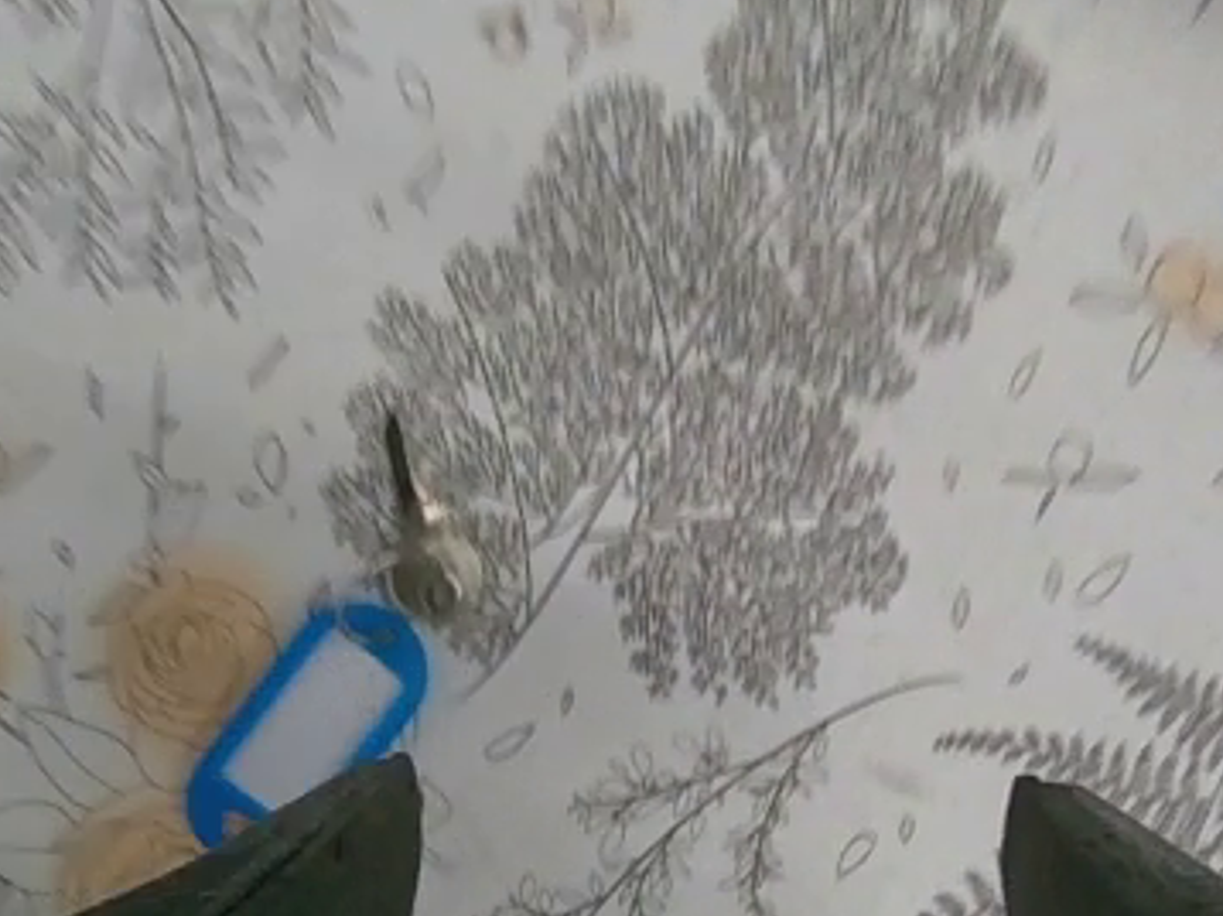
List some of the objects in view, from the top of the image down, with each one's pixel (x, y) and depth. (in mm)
dark metallic object: [432, 572]; 230 mm
blue key tag: [353, 678]; 228 mm

